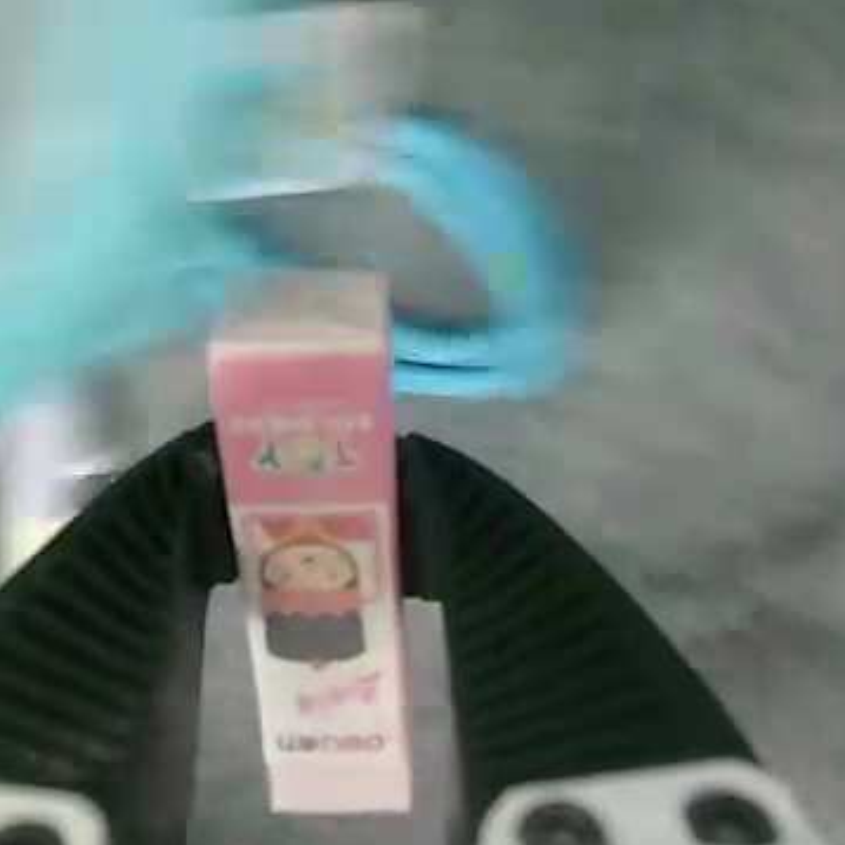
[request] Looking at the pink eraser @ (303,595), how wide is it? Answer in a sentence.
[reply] To grasp the pink eraser @ (303,595), the gripper must open about 1.9 cm.
